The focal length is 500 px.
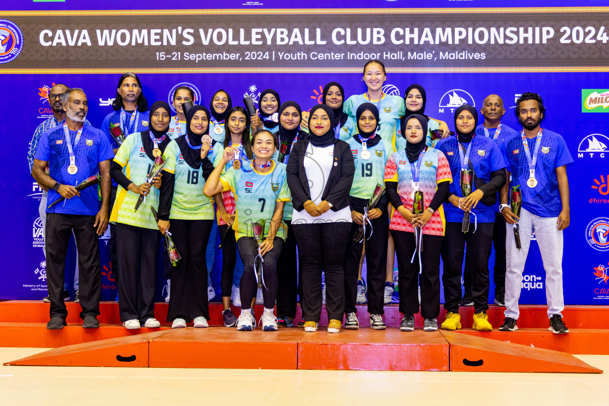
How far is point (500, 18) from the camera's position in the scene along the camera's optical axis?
4.96m

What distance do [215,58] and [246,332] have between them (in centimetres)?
288

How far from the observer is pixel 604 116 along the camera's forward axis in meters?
4.83

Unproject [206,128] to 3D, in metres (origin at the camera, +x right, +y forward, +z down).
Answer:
(-0.79, 4.04, -0.60)

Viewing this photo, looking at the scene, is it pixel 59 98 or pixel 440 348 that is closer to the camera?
pixel 440 348

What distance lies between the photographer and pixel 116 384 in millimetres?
2898

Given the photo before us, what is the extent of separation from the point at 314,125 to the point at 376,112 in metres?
0.56

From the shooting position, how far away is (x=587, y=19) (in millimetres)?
4922

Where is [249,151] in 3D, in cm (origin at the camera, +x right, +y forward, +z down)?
(-44, 399, -41)

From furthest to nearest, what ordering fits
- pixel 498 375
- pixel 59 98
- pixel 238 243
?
pixel 59 98 > pixel 238 243 > pixel 498 375

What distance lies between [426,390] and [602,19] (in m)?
4.19

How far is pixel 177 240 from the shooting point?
3.96 meters

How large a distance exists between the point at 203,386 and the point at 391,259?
2251mm

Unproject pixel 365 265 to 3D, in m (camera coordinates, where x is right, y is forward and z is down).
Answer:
(0.63, 5.16, 0.64)

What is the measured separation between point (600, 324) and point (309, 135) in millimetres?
2999

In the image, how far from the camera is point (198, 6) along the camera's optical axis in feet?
16.8

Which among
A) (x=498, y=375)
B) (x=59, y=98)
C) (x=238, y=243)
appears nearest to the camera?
(x=498, y=375)

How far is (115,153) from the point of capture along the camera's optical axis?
15.3ft

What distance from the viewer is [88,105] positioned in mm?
5160

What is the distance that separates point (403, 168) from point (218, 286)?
2174mm

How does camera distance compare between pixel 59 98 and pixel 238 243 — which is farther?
pixel 59 98

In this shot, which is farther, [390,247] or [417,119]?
[390,247]

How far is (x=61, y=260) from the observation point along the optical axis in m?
4.10
